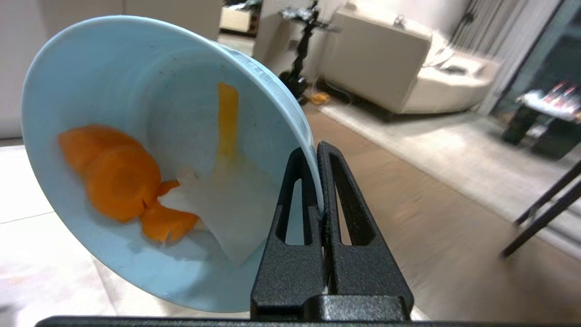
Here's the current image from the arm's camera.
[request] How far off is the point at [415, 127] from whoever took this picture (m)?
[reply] Approximately 2.308 meters.
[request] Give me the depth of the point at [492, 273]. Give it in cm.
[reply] The camera is 110.9 centimeters from the point at [492, 273].
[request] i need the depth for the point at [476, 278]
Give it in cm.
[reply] It's roughly 105.9 centimeters from the lens.
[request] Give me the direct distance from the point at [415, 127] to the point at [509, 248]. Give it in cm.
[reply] About 131.3 centimeters apart.
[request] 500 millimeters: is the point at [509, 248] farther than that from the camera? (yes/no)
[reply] yes
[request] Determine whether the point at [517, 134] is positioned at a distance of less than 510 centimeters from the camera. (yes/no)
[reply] yes
